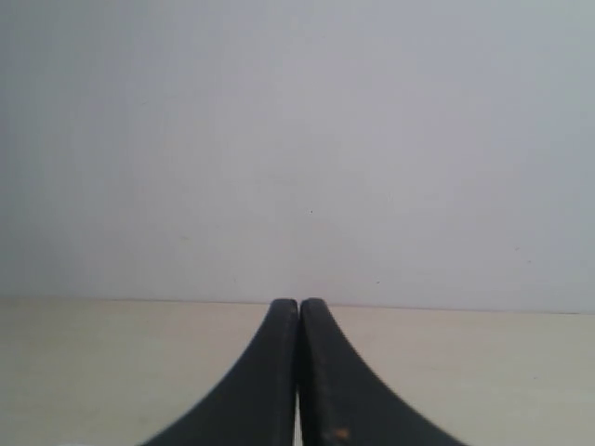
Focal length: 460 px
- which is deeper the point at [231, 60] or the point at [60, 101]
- Given the point at [231, 60] and the point at [60, 101], the farther one from the lens is the point at [60, 101].
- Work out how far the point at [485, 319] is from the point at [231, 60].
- Measured point to point, the point at [485, 319] and the point at [231, 60] are 47.8 centimetres apart.
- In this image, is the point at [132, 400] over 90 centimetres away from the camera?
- no
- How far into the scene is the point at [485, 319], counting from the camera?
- Seen from the camera, the point at [485, 319] lies at a depth of 62.2 centimetres.
